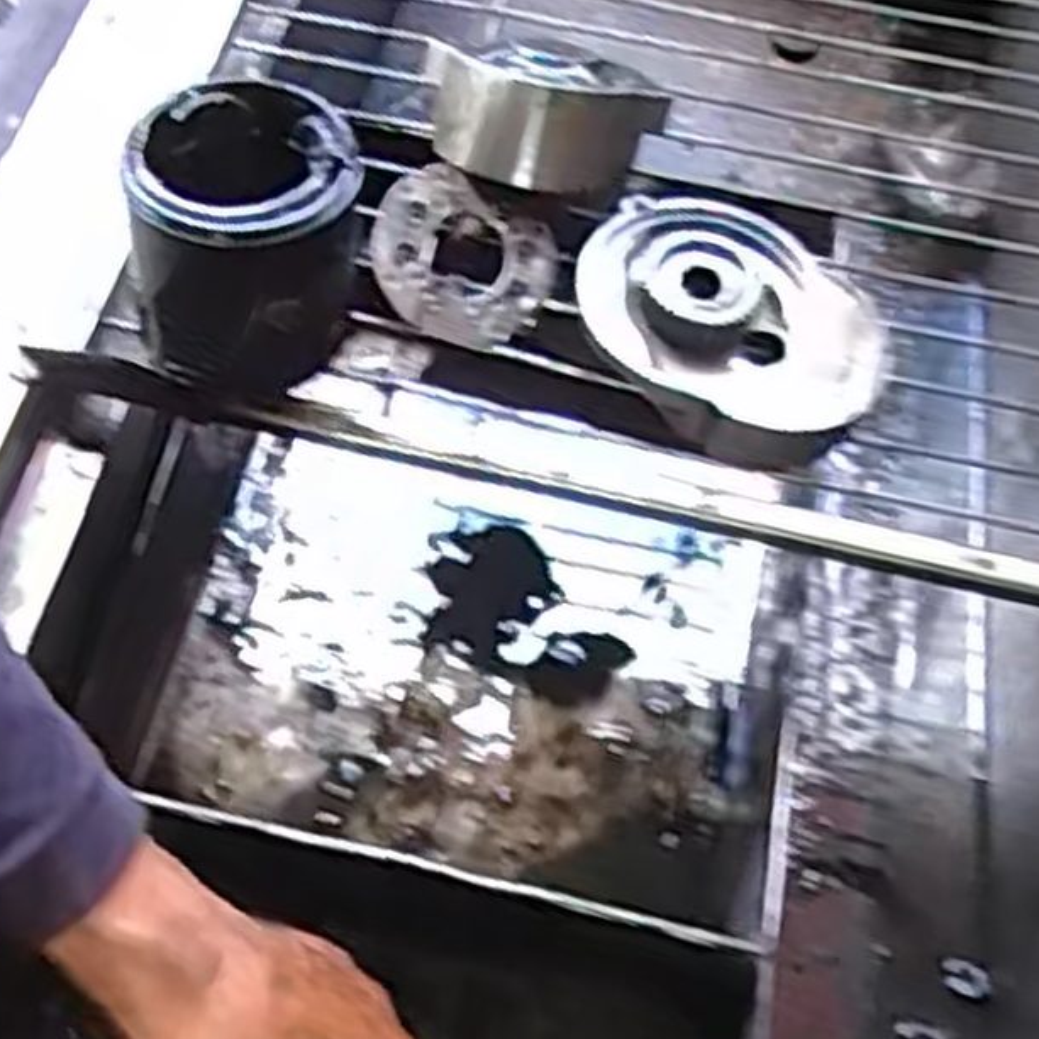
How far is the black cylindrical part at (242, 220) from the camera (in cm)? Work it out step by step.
Edges: (242, 78), (242, 398)
Real size ≈ 11.2 cm
Size in the image = 398 - 78 = 320 px
Focal length ≈ 1350 px
Distance from the camera = focal length * real size / size in the image = 1350 * 11.2 / 320 = 47.2 cm
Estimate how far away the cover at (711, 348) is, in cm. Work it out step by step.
Edges: (609, 214), (845, 434)
Real size ≈ 12.0 cm
Size in the image = sqrt((845 - 609)^2 + (434 - 214)^2) = 323 px
Distance from the camera = focal length * real size / size in the image = 1350 * 12.0 / 323 = 50.2 cm
